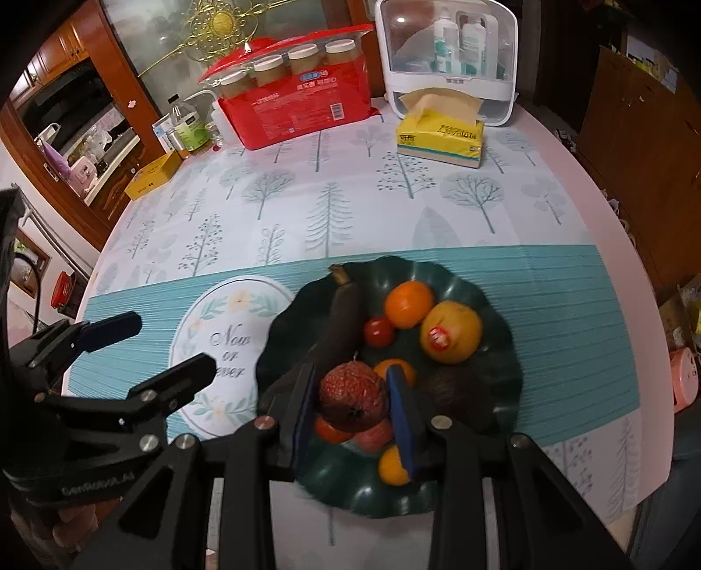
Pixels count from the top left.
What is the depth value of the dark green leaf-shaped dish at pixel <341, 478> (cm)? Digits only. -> 18.8
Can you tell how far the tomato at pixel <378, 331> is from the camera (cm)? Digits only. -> 22.9
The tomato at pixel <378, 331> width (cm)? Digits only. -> 2.7
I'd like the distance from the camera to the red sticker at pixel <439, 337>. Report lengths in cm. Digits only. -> 19.5
